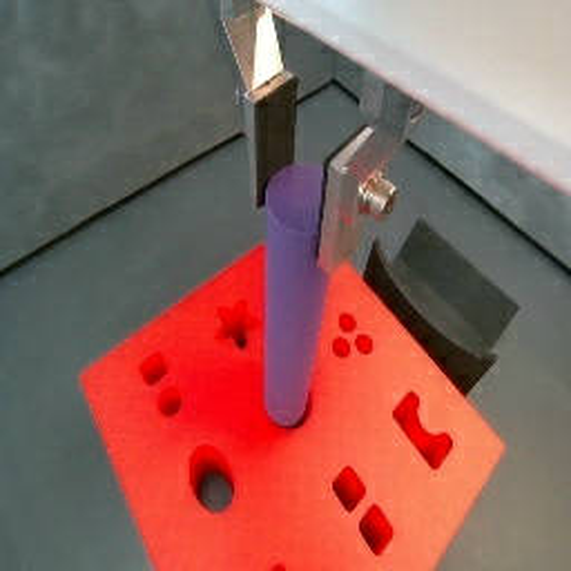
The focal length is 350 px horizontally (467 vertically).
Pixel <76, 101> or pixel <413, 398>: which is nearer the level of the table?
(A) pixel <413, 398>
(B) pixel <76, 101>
A
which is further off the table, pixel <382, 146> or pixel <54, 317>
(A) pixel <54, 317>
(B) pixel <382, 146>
B
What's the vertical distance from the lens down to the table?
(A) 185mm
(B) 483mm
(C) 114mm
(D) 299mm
D
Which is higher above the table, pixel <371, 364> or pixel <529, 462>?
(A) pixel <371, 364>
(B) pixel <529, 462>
A
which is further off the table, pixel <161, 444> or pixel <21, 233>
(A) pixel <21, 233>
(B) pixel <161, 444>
B
